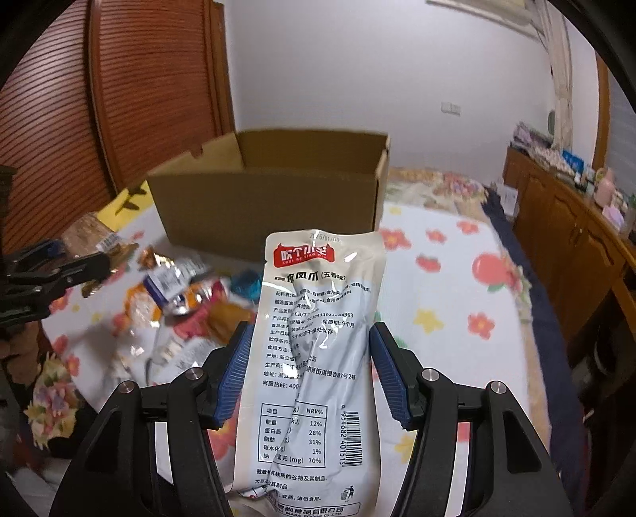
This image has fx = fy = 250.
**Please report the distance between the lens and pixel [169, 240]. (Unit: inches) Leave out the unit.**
13.9

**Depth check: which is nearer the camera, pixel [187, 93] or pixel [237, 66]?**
pixel [187, 93]

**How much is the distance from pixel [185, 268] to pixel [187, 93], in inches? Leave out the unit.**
42.8

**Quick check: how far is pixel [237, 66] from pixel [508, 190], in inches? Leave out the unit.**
101.5

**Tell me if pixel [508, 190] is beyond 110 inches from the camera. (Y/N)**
N

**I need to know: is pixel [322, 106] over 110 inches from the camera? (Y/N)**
N

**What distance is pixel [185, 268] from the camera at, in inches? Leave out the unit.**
10.6

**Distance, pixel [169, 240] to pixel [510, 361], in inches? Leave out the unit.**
19.2

